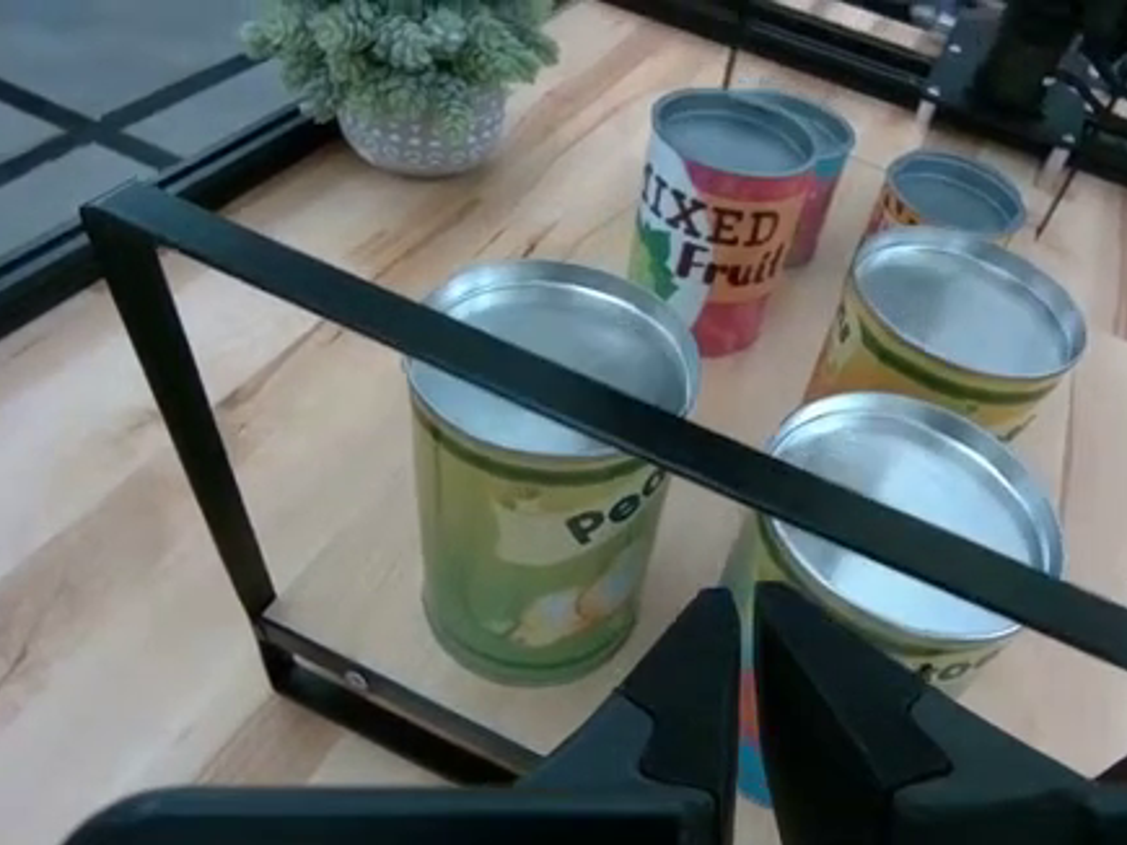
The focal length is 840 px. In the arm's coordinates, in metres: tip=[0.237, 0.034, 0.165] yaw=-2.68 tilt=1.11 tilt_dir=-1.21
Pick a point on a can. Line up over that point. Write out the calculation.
Can: at (734, 151)
Spot straight below the gripper: below the picture
Gap right in the picture ≈ 0.027 m
Gap up in the picture ≈ 0.249 m
Picture right, in the arm's axes = (cos(yaw), sin(yaw)) = (cos(-2.68), sin(-2.68)) = (-0.895, -0.445)
Picture up, in the arm's axes = (-sin(yaw), cos(yaw)) = (0.445, -0.895)
Move = gap right × picture right + gap up × picture up = 0.027 × (-0.895, -0.445) + 0.249 × (0.445, -0.895) = (0.087, -0.235) m
Goal = tip + move = (0.237, 0.034) + (0.087, -0.235) = (0.324, -0.201) m
Distance to move = √(0.087² + (-0.235)²) = 0.251 m
Lined up already (within 0.02 m)? 0.251 ≥ 0.02, so no
